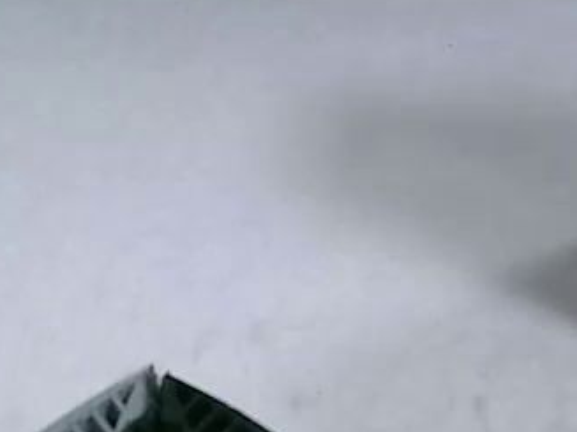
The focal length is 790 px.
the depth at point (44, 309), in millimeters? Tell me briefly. Estimated at 296 millimetres.
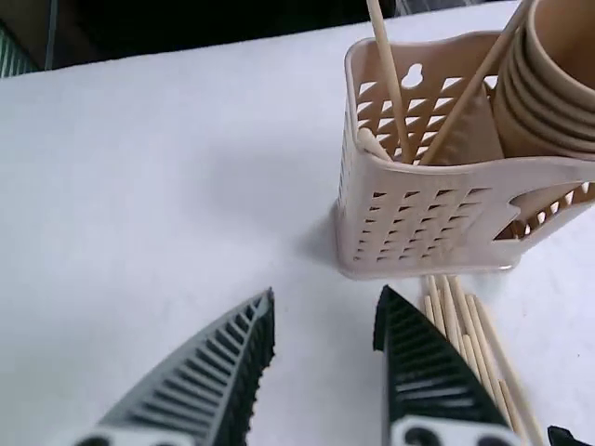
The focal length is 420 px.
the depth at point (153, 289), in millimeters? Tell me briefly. Estimated at 343 millimetres.
